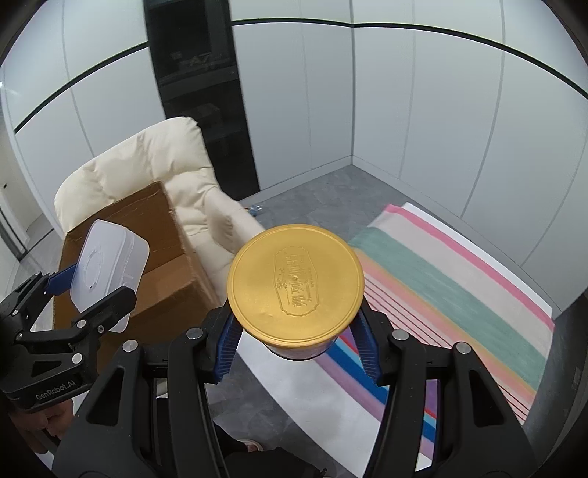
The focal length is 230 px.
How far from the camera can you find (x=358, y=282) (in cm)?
8.7

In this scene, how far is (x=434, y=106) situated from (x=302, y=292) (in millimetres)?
1211

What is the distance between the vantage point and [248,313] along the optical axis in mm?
80

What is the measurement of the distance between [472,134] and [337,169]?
97.8 centimetres

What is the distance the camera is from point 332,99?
46.54 inches

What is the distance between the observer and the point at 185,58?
0.650 m

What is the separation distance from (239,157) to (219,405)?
1.115 metres

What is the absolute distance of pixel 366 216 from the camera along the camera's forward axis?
1.201 m

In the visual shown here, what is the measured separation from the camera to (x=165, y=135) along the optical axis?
1.674 feet

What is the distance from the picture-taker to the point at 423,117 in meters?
0.930

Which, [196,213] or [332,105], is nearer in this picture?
[196,213]

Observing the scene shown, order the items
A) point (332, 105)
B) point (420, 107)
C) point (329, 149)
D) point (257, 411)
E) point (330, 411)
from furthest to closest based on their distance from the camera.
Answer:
point (329, 149), point (332, 105), point (420, 107), point (257, 411), point (330, 411)

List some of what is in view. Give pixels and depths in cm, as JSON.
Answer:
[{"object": "striped rug", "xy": [452, 290], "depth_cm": 36.1}, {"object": "can", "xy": [296, 286], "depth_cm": 8.7}]

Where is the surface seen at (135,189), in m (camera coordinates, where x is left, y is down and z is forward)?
(0.454, -0.119, 0.518)

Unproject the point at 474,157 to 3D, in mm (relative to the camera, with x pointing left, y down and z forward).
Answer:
(-858, -354, 787)

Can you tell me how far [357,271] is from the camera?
8.9 centimetres

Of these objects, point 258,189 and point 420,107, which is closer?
point 420,107

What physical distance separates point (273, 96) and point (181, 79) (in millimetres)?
473
